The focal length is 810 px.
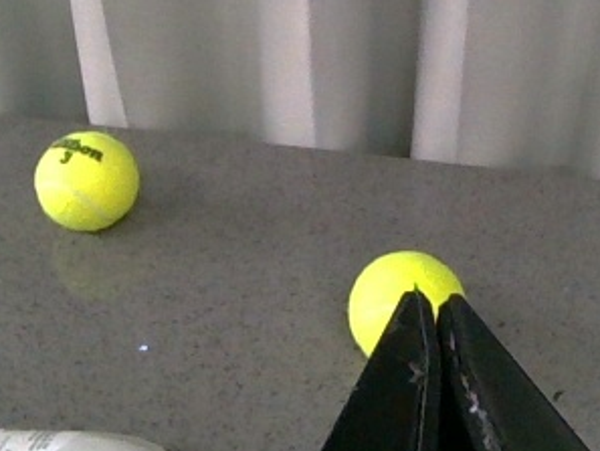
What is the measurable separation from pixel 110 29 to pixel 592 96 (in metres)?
0.382

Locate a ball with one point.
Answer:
[394,292]

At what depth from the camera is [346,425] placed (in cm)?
7.7

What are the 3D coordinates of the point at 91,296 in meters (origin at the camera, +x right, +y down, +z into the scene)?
(-0.132, 0.044, 0.532)

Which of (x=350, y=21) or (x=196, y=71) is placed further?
(x=196, y=71)

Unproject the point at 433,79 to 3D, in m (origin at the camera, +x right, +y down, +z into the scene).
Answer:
(0.103, -0.113, 0.609)

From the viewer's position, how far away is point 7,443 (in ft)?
1.196

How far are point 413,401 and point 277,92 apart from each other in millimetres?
586

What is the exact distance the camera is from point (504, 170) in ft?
2.116

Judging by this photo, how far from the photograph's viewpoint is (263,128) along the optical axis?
0.689 meters

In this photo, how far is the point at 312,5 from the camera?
576 millimetres

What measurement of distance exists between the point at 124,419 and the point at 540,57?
388mm

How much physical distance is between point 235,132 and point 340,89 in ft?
0.379

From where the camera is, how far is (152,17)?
0.631 metres

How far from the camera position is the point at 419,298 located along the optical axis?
100mm

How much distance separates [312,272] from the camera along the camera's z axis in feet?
1.801
